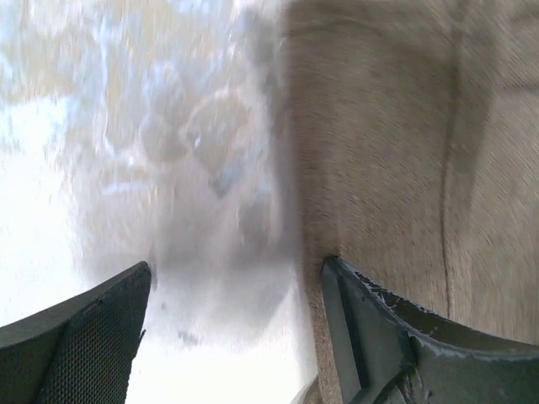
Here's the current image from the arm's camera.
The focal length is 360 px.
How much does the wrist need to advance for the fingertips to be even with the cloth at [450, 96]?
[1] 10.9 cm [2] 5.6 cm
[2]
Where's the cloth at [450, 96] relative to the claw, left or right?
[1] right [2] left
[1]
